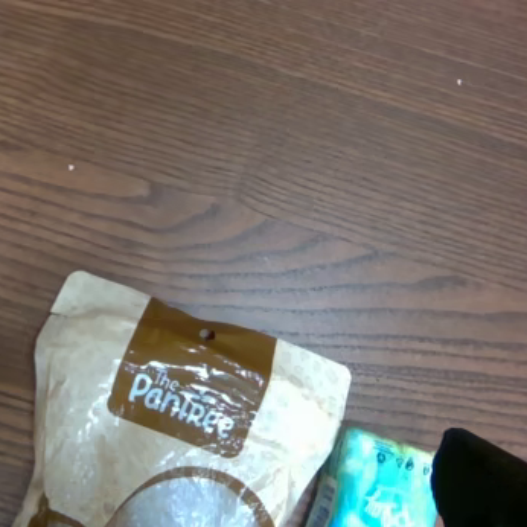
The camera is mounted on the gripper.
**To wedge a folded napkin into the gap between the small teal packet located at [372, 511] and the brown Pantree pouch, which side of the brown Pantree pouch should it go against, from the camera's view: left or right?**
right

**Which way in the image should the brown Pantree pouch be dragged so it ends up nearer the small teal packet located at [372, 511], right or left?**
right

